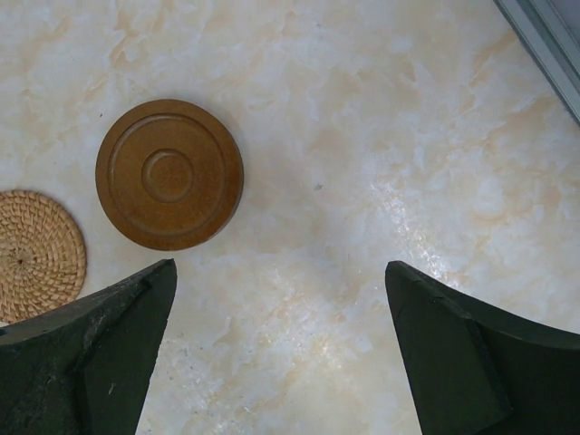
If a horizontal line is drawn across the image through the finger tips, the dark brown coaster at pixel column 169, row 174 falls above it.
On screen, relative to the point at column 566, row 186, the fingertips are lower.
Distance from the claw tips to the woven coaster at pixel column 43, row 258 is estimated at 8.9in.
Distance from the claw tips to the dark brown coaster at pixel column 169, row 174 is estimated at 5.9in.
